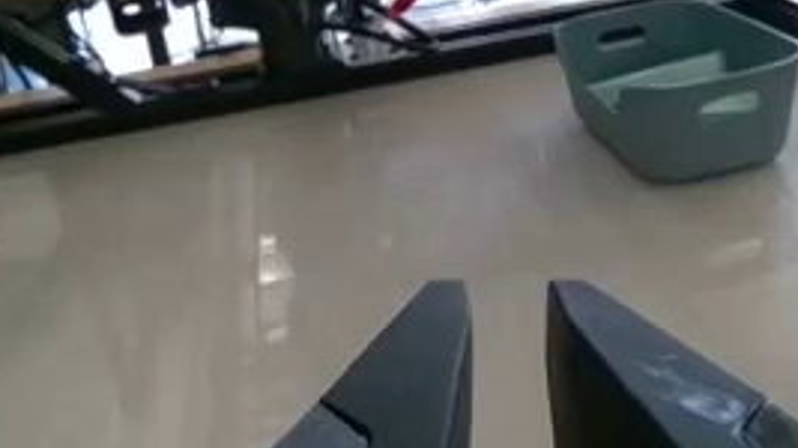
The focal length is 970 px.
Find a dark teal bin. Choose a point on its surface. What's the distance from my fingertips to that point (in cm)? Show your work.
Where the fingertips would meet: at (529, 331), depth ≈ 10.9 cm
Dark teal bin: at (667, 97), depth ≈ 48.7 cm
Forward = object depth - fingertip depth = 48.7 - 10.9 = 37.8 cm
Right of the fingertips ≈ 10.6 cm
Down from the fingertips ≈ -5.3 cm
Total distance = √(forward² + right² + down²) = √(37.8² + 10.6² + (-5.3)²) = 39.6 cm
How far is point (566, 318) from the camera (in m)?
0.09
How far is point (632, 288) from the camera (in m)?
0.43
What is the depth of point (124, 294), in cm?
49.4
